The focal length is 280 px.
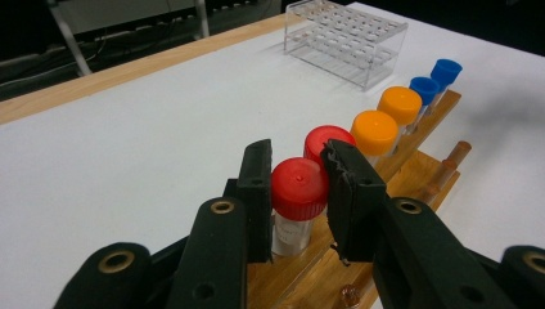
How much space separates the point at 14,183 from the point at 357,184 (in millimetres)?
321

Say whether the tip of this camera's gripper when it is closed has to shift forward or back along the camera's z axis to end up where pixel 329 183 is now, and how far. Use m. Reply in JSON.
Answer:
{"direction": "back", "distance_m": 0.023}

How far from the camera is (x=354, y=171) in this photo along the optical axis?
78 millimetres

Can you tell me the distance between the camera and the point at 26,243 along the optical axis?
0.216 meters

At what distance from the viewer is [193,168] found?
27.7 centimetres

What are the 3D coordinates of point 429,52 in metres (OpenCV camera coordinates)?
(0.274, -0.176, 0.477)

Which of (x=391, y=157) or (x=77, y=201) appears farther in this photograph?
(x=77, y=201)

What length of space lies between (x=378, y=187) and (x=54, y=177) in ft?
0.995

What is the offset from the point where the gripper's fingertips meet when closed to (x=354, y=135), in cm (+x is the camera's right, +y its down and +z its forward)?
(2.8, -1.5, 1.9)

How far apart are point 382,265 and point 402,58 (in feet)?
1.534

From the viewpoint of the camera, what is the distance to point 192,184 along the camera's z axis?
262 millimetres

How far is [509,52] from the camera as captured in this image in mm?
479

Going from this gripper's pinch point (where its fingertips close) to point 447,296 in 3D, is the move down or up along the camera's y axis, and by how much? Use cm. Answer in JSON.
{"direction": "down", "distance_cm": 1.7}

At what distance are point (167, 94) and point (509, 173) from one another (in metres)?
0.402

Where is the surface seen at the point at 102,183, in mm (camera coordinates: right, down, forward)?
(-159, 27, 260)

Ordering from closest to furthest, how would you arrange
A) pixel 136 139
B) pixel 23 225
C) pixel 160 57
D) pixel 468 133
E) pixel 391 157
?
pixel 391 157 < pixel 23 225 < pixel 136 139 < pixel 468 133 < pixel 160 57

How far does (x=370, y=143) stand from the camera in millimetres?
127

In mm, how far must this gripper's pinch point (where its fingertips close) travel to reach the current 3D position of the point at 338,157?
27

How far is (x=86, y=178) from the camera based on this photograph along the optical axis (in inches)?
10.38

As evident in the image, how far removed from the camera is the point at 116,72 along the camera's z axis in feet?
1.457

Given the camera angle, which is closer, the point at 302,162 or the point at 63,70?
the point at 302,162

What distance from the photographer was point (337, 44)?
1.247 ft

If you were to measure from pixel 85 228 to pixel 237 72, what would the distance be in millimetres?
279

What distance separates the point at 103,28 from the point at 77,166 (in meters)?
2.017

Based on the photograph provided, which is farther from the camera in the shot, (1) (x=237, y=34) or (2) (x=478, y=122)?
(1) (x=237, y=34)

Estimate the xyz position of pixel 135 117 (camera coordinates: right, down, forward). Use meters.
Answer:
(-0.162, -0.044, 0.332)

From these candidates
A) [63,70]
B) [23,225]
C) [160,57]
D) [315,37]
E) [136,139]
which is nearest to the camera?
[23,225]
